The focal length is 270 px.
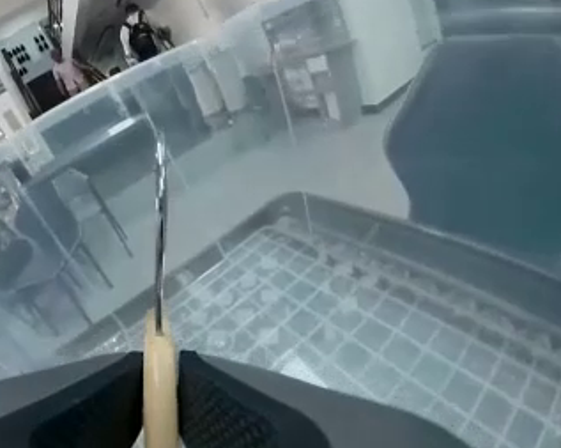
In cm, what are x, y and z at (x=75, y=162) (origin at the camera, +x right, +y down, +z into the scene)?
(-22.2, -7.3, 23.2)

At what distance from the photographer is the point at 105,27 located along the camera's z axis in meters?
3.75

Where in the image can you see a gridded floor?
(453, 324)

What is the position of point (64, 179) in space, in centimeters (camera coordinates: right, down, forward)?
(-23.6, -5.3, 22.9)

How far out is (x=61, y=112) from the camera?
0.21 metres

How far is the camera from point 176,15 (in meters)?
3.29

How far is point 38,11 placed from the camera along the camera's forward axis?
160.50 inches

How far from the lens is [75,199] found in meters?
0.25

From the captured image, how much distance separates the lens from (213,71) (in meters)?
0.31

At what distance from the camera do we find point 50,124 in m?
0.20

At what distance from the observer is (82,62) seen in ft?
13.46
